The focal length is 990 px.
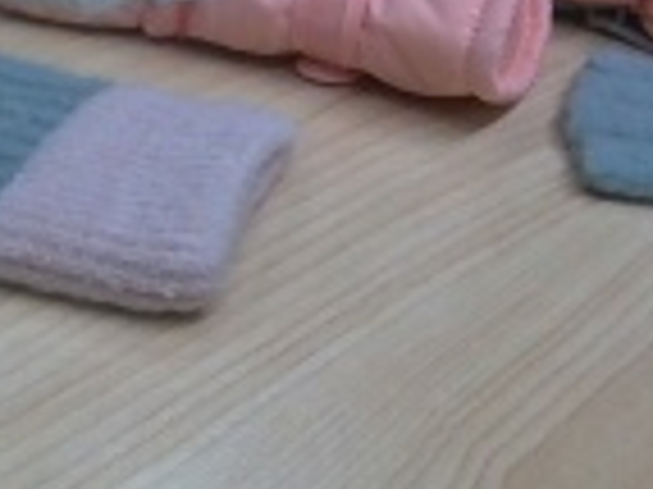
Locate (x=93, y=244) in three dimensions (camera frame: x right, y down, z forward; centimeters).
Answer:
(-5.0, 0.0, 20.6)

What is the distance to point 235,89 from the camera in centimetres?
30.4

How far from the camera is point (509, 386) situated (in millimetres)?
205

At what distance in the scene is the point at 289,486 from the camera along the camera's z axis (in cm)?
17.4

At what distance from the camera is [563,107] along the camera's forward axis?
0.312 m

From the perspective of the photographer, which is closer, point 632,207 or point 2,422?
point 2,422

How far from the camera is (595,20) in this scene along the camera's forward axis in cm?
37.7

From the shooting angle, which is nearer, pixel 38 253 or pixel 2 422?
pixel 2 422

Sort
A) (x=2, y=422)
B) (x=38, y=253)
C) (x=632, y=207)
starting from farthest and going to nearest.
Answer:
(x=632, y=207)
(x=38, y=253)
(x=2, y=422)

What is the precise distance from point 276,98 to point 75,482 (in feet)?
0.533

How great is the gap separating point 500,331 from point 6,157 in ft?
0.391

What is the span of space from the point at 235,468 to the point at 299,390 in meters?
0.025

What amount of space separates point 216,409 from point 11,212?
0.066 m

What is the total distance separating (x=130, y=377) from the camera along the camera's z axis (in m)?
0.190

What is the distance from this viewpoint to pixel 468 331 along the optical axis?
0.219m

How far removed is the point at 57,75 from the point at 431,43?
10.5 centimetres

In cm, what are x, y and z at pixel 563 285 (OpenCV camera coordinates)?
(5.4, 1.0, 23.8)

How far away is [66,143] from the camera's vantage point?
0.231 m

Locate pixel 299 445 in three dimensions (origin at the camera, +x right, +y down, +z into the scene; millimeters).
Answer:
(-6, 37, 182)

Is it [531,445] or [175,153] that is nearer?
[531,445]

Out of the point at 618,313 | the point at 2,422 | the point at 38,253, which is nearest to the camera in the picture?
the point at 2,422

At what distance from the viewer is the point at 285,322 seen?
0.212 m

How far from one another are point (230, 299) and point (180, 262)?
0.017 metres
